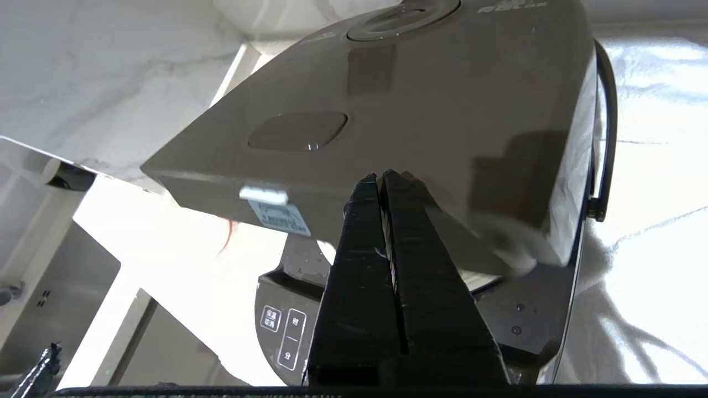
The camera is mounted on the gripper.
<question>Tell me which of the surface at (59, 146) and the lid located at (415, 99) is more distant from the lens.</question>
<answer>surface at (59, 146)</answer>
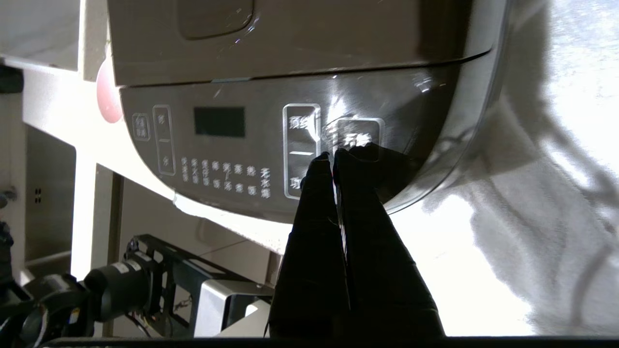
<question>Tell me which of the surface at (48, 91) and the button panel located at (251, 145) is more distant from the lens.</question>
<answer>surface at (48, 91)</answer>
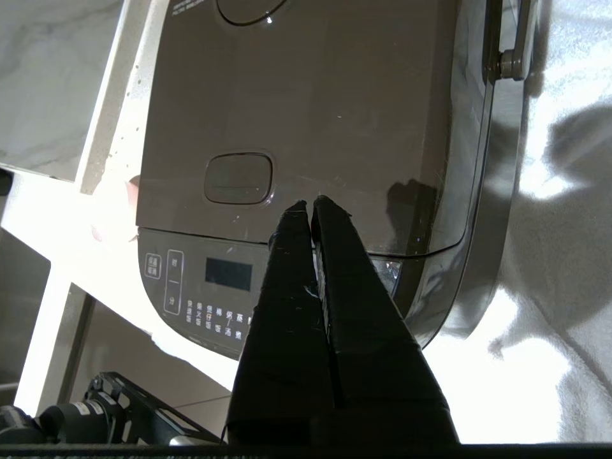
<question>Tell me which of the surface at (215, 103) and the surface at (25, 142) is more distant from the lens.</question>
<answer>surface at (25, 142)</answer>
